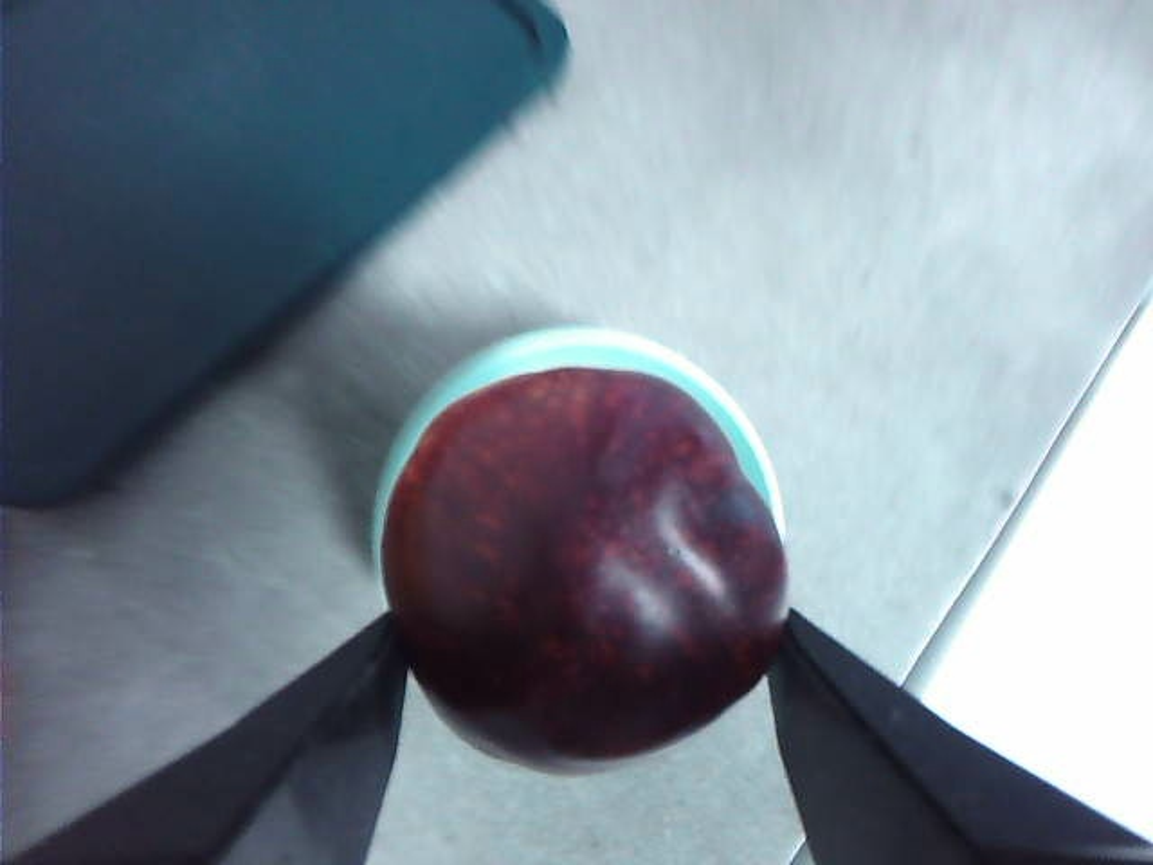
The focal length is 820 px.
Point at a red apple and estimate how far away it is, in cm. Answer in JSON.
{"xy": [586, 557], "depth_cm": 10.0}
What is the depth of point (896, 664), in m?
0.309
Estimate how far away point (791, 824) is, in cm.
28.8
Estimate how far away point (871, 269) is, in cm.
34.6
